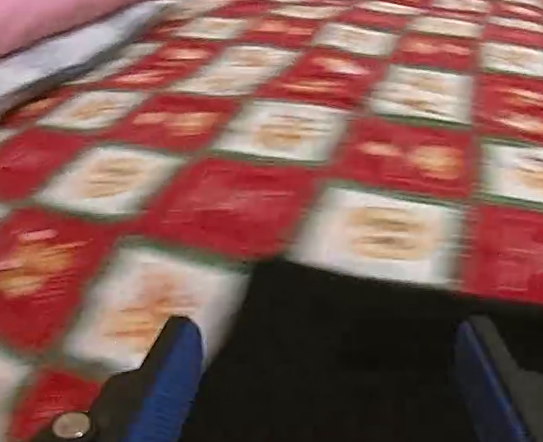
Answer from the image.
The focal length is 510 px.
What's the camera depth reading for the grey pillow near (27, 69)? Report lengths in centimetres. -> about 46.1 cm
what is distance of the surface at (10, 248) to the camera
Report lengths in centimetres. -> about 29.7 cm
Relative to the camera, is the red-and-white checked bedspread near (423, 143) farther off than the surface at (522, 242)? -> yes
Is the surface at (3, 153) nearer the camera than the surface at (346, 396) is? -> no
Give me the depth of the surface at (490, 64). Report lengths in centimetres. -> about 49.5 cm
how far is it the red-and-white checked bedspread near (423, 143) to the grey pillow near (27, 69)
Report lengths in centimetres. -> about 39.3 cm
